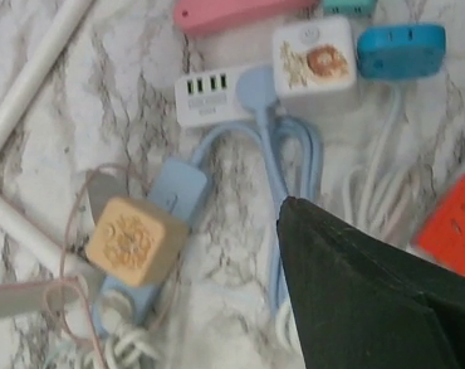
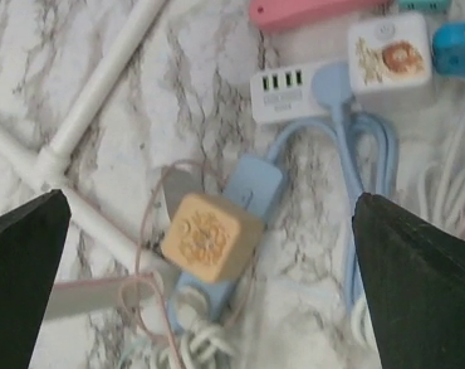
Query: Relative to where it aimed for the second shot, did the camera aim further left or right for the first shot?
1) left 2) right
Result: 2)
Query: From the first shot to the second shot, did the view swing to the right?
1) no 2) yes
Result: 1)
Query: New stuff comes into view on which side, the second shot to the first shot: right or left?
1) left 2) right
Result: 2)
